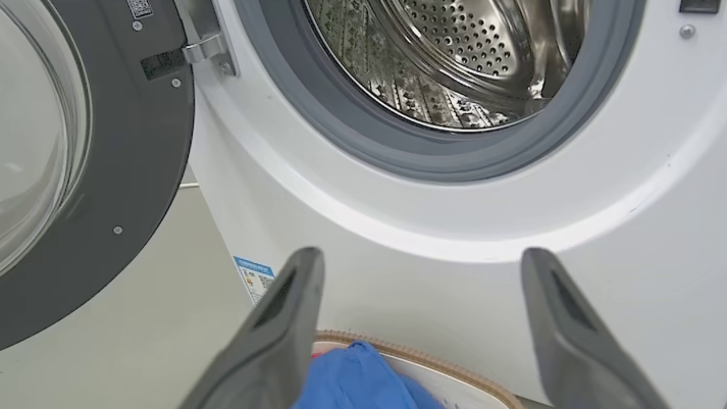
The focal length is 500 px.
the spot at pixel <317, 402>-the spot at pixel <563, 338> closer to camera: spot at pixel <563, 338>
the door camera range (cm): 49
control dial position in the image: Not in this picture.
